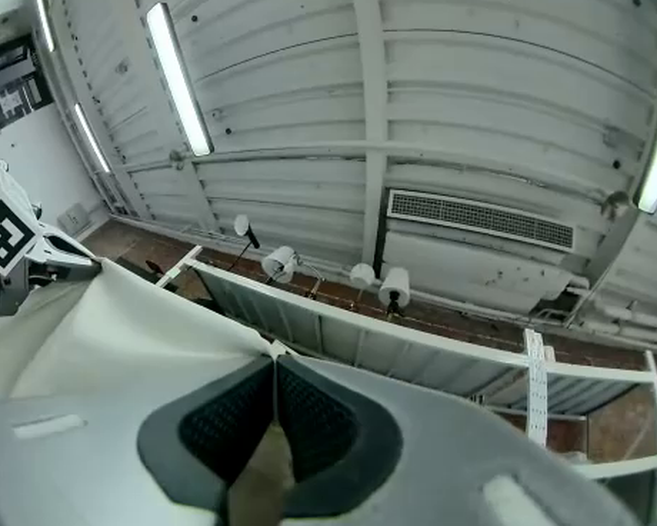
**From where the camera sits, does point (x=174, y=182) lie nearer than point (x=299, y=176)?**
No.

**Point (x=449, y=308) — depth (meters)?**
Approx. 1.56 m.

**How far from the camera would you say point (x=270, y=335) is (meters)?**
Approx. 1.49 m.

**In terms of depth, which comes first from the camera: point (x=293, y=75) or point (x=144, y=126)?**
Point (x=293, y=75).

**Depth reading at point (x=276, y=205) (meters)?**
Approx. 1.98 m.

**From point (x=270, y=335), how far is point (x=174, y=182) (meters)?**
Approx. 2.35 m.

